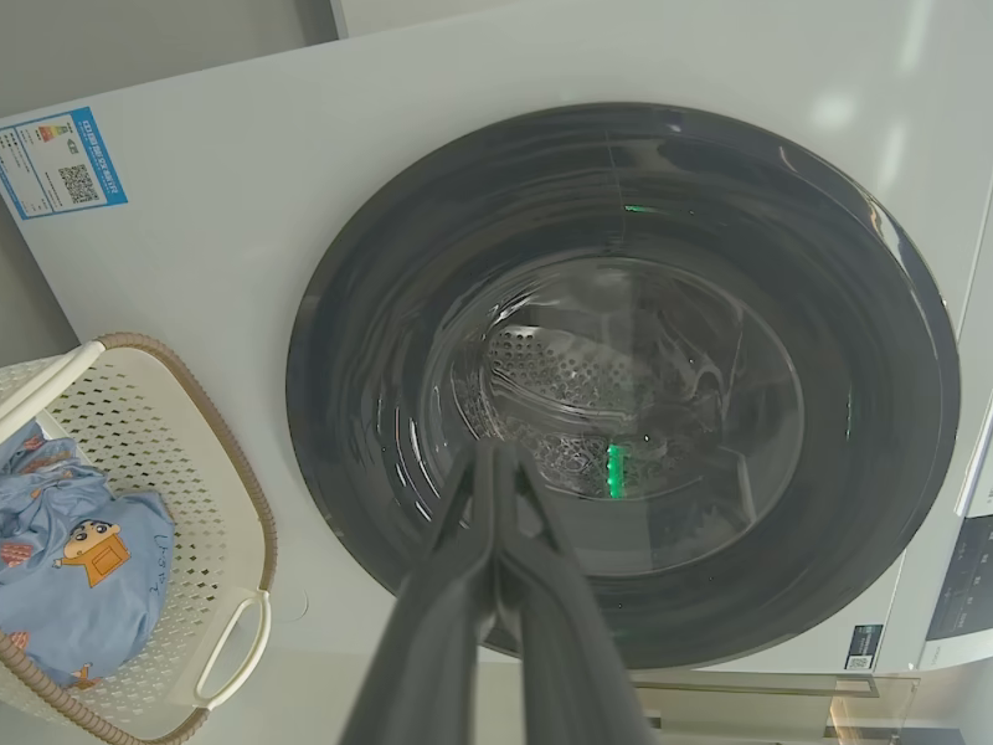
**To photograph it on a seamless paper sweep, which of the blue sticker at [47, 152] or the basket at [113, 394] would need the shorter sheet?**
the blue sticker

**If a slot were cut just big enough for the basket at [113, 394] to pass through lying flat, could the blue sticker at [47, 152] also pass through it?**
yes

